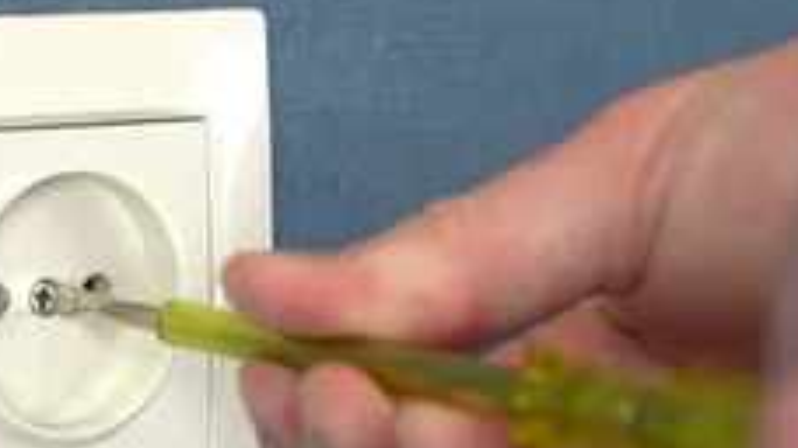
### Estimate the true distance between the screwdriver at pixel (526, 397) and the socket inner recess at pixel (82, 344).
11.2 centimeters

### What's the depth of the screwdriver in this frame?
41.3 centimeters

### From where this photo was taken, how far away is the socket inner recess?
50.8 centimeters

